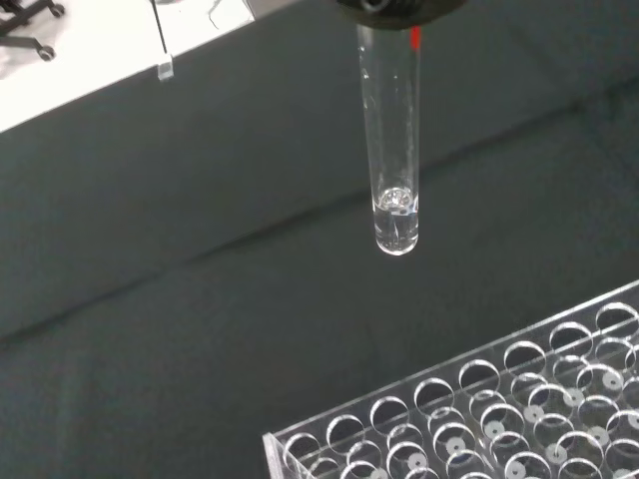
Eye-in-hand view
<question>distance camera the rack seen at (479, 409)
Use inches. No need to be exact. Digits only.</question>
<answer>13</answer>
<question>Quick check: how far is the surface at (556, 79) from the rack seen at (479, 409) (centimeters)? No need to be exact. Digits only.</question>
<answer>31</answer>
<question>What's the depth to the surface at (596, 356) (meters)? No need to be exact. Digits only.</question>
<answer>0.33</answer>
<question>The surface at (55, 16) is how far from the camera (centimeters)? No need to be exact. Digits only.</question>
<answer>276</answer>
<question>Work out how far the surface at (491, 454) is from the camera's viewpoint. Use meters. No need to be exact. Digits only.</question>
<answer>0.32</answer>
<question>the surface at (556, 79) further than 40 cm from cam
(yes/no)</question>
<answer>Yes</answer>
